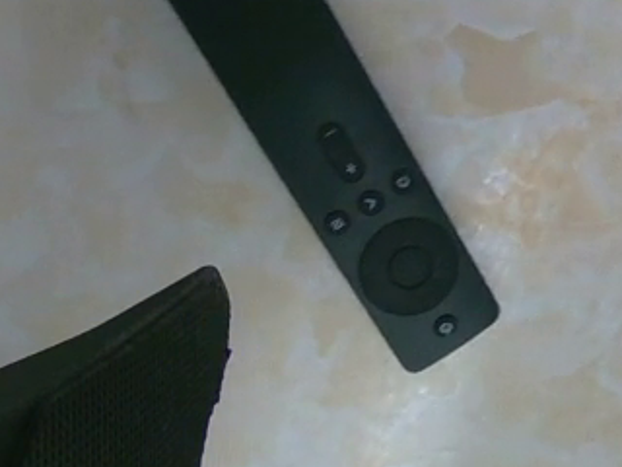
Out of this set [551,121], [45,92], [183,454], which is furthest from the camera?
[551,121]

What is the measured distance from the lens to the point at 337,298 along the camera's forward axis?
0.281 meters

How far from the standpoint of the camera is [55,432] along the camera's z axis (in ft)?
0.307

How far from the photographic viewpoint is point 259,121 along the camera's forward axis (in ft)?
0.816

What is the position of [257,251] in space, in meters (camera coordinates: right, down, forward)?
(-0.015, 0.005, 0.272)

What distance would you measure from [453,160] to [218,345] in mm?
147

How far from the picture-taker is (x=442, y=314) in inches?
10.81

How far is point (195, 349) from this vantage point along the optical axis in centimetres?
13.4

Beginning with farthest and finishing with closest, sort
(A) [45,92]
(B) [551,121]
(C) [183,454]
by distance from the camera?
(B) [551,121]
(A) [45,92]
(C) [183,454]

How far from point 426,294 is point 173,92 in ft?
0.325

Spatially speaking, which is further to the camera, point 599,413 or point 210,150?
point 599,413

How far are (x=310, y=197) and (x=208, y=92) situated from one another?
4.3 cm

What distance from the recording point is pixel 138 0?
9.73 inches

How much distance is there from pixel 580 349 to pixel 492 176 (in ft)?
0.251

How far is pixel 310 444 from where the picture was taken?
11.57 inches

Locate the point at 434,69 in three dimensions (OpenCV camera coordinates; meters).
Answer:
(0.039, -0.052, 0.263)

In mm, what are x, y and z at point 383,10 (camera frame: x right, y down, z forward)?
(23, -69, 256)

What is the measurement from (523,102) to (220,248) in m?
0.108

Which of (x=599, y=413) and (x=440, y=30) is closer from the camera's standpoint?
(x=440, y=30)

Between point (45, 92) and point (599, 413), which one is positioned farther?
point (599, 413)

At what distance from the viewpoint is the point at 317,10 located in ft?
0.797

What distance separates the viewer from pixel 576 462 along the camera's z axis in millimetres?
313

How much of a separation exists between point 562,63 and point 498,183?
1.81 inches
